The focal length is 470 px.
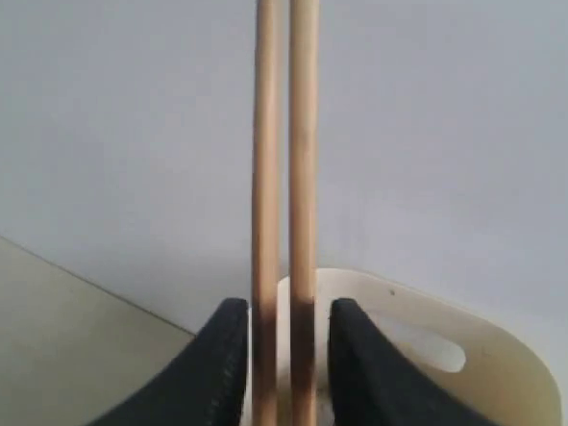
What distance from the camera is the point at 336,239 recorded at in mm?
347

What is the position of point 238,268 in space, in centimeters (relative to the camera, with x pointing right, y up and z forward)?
(-3.9, -4.8, 41.0)

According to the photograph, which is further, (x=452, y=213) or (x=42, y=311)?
(x=42, y=311)

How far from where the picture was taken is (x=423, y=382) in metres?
0.081

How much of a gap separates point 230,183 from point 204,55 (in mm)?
98

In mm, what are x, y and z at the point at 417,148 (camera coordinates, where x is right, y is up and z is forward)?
(81, 39, 288)

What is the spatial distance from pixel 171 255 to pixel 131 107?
0.458 ft

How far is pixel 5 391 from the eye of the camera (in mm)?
407

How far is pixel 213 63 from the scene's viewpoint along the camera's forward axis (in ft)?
1.110

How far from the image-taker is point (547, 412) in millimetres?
257

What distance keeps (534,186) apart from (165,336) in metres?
0.358

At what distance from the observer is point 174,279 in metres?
0.460

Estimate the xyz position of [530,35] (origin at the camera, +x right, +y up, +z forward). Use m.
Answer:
(0.122, 0.089, 0.235)

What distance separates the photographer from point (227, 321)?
0.333 feet

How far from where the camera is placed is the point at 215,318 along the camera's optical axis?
0.104 m

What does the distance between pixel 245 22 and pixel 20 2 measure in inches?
9.46

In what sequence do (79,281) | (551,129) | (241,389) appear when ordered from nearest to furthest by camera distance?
(241,389) < (551,129) < (79,281)

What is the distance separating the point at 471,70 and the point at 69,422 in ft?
1.273

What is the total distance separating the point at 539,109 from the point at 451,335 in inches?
6.20

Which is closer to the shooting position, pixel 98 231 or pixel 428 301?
pixel 428 301

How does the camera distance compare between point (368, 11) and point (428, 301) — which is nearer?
point (368, 11)

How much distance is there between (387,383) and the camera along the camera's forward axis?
80 mm

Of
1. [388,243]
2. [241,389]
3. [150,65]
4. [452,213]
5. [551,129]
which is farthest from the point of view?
[150,65]
